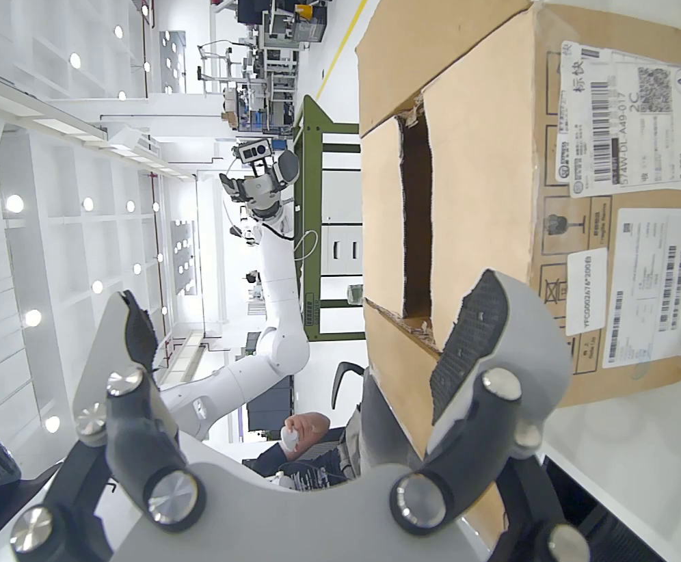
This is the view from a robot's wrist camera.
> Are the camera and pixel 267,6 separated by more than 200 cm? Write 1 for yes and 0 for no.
1
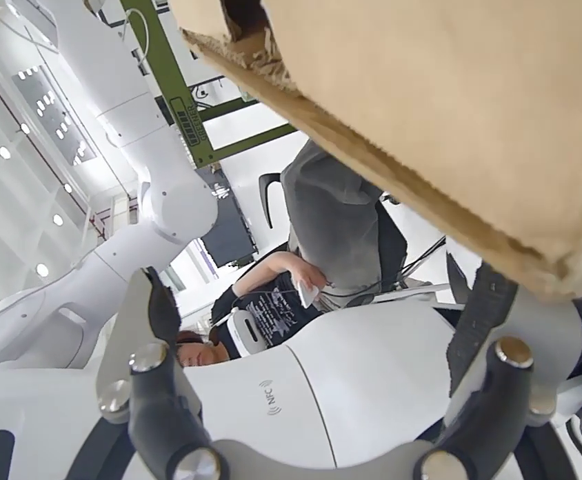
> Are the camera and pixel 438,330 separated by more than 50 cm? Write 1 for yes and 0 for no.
0
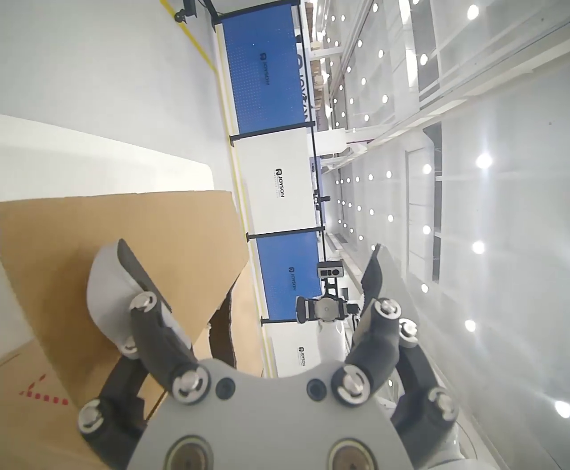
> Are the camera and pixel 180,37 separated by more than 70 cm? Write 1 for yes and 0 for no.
1
